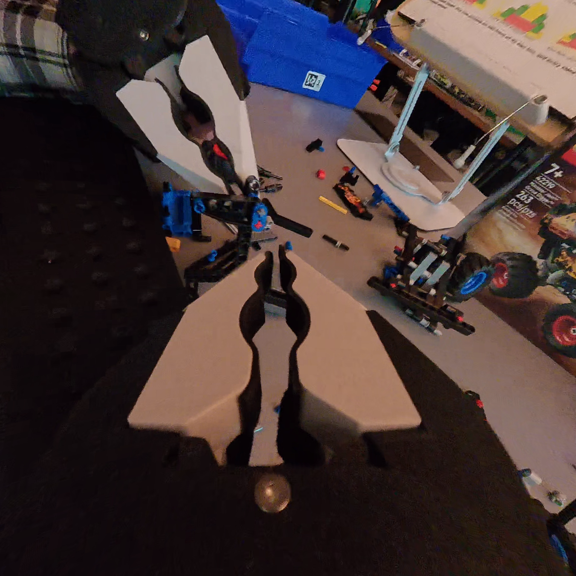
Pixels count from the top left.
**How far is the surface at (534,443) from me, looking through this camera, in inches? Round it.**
11

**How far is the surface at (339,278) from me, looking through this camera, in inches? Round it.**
12

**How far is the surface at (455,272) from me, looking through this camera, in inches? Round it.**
13

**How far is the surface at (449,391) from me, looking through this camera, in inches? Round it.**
3

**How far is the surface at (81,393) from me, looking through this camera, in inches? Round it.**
6

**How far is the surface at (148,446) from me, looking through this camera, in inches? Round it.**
2

